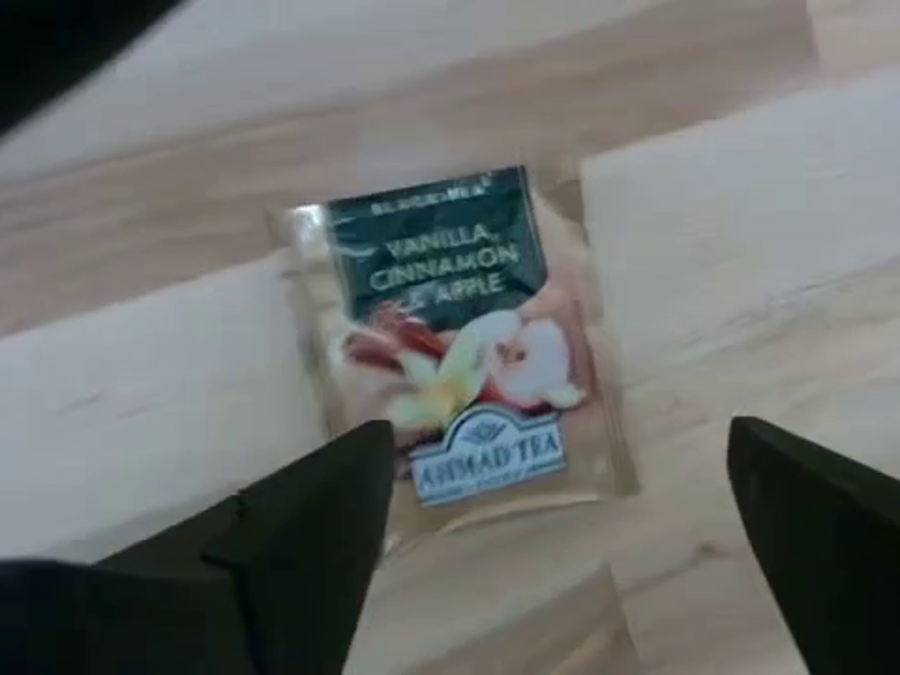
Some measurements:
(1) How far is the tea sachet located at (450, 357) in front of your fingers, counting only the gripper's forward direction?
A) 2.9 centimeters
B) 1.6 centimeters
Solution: A
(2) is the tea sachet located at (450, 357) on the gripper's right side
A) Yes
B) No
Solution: B
